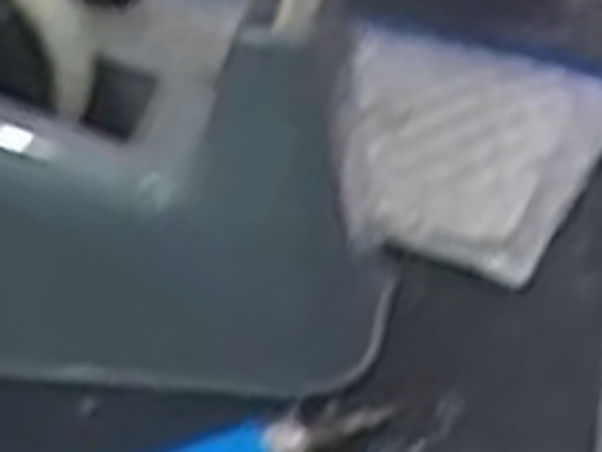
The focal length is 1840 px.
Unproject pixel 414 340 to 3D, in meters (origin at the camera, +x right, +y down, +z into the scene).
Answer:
(0.029, 0.030, 0.481)

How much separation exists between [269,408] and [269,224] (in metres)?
0.051

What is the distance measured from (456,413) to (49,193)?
0.376 feet

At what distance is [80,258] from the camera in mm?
453

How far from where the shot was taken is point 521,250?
0.502 metres

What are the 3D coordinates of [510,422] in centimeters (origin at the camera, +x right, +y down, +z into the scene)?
(5.1, 4.9, 46.4)

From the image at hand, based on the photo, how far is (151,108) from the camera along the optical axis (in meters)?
0.467

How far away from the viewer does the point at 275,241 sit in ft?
1.477

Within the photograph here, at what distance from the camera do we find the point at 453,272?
501 millimetres

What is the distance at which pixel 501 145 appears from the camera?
53.2 cm

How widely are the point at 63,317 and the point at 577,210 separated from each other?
0.155 metres

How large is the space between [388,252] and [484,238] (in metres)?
0.026

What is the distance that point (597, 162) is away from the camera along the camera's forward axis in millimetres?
542

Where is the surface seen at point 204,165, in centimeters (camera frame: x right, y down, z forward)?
(-2.3, -1.4, 43.5)

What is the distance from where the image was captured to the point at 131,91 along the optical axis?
18.29 inches

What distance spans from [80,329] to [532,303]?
0.122m

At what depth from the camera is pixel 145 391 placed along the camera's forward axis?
1.532ft
